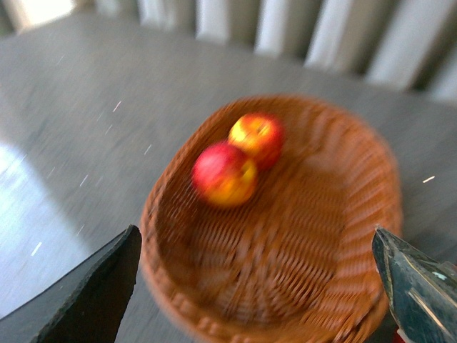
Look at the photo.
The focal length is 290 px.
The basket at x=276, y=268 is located 0.205 m from the end effector's fingertips.
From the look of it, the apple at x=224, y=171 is 0.285 m from the camera.
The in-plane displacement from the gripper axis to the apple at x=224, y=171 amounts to 0.012 m left and 0.071 m down.
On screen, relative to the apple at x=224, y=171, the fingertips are lower.
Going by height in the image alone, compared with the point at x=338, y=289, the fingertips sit higher.
